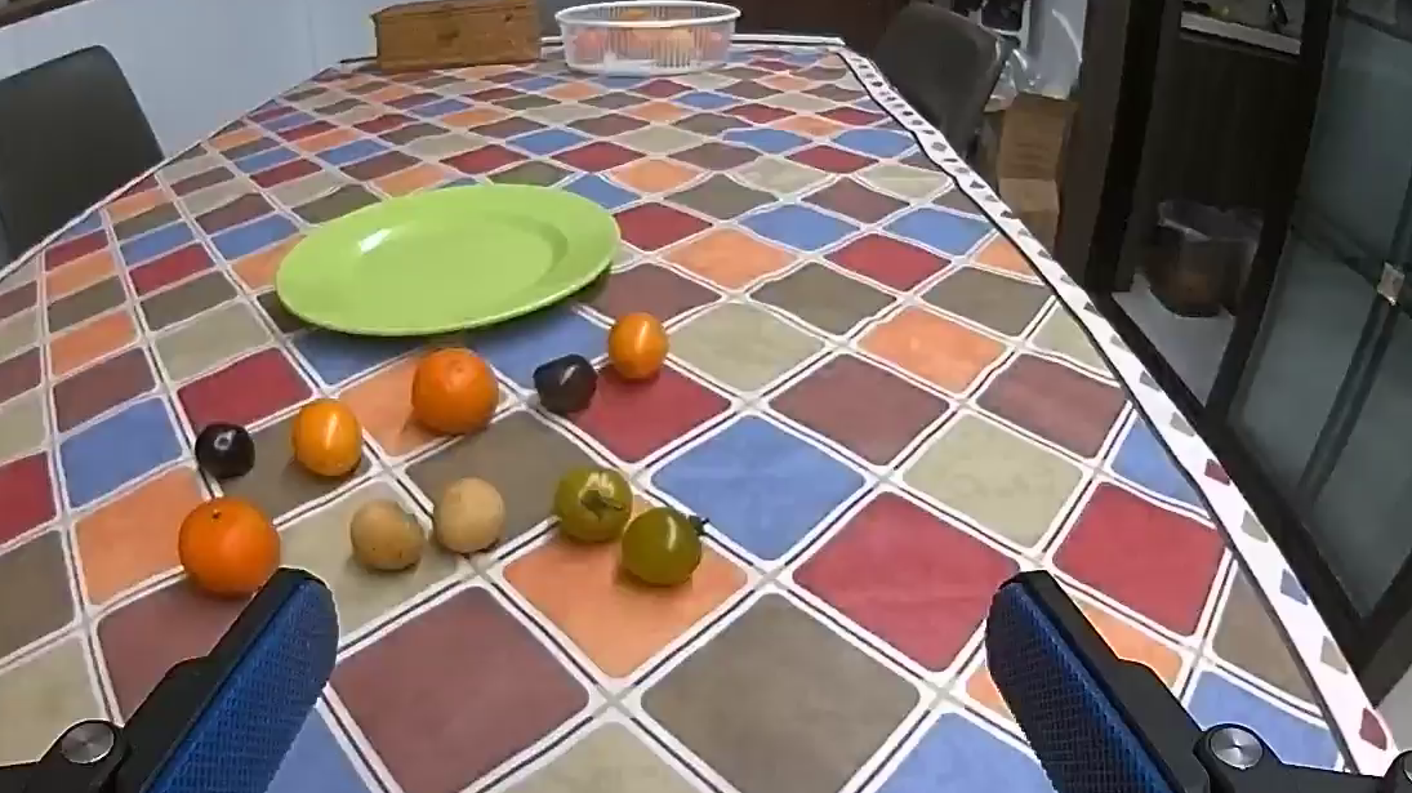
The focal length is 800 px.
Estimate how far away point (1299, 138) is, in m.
1.08
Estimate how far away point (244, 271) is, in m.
0.52
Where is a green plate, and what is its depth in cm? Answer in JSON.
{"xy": [439, 261], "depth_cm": 51.2}
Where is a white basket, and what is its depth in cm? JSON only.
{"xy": [624, 40], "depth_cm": 101.6}
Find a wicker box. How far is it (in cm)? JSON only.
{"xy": [459, 29], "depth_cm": 112.2}
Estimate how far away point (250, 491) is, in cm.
32.0
